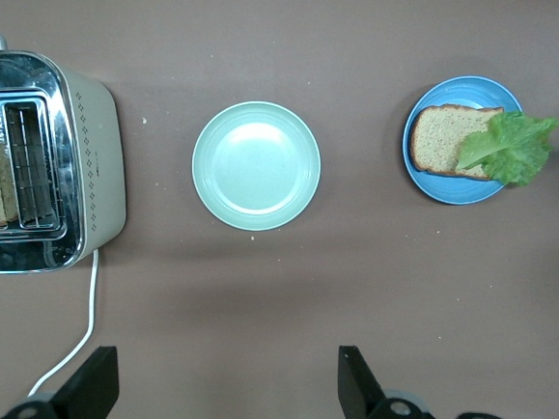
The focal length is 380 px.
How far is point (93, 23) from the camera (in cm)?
55.8
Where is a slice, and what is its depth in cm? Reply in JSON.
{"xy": [441, 126], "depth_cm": 57.8}
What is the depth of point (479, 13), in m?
0.572
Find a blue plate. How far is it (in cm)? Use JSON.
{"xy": [255, 159], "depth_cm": 59.0}
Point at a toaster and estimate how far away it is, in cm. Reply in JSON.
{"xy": [51, 117], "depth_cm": 40.4}
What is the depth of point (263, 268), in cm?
62.8
